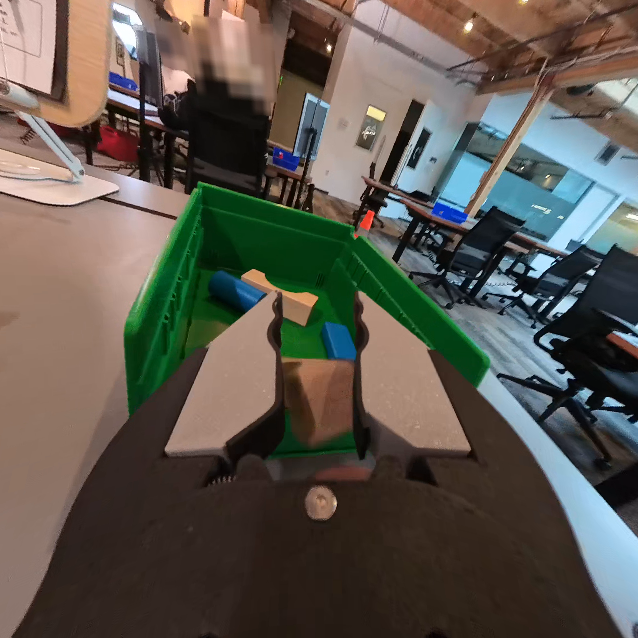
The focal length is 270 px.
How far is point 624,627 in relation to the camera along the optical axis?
169 millimetres

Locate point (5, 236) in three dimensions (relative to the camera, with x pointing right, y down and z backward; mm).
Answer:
(-330, -86, -281)

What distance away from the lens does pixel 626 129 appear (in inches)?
186.81

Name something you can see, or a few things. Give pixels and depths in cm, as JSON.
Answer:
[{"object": "blurred brown wooden block", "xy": [321, 400], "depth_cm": 12.0}, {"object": "blue cylinder", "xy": [235, 291], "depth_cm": 29.4}, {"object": "blue block", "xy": [338, 340], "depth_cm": 29.4}, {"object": "pale arch block", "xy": [293, 303], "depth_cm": 30.7}, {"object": "green bin", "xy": [159, 321], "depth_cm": 14.0}]

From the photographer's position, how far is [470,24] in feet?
14.138

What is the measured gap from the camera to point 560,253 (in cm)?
294.1

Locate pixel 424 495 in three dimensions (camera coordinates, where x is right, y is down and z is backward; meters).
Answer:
(0.020, 0.034, -0.051)

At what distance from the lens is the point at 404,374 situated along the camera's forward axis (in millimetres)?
83

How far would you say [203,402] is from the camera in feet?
0.241

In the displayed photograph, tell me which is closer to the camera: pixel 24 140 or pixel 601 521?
pixel 601 521

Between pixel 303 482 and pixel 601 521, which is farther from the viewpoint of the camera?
pixel 601 521

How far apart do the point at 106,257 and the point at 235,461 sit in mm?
351

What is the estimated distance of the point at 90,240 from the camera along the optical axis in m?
0.328

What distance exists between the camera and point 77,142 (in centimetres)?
334.0

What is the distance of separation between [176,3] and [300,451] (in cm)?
305.9

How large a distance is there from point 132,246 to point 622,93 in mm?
7348

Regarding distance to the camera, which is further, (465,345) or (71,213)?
(71,213)

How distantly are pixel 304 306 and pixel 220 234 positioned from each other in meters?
0.154
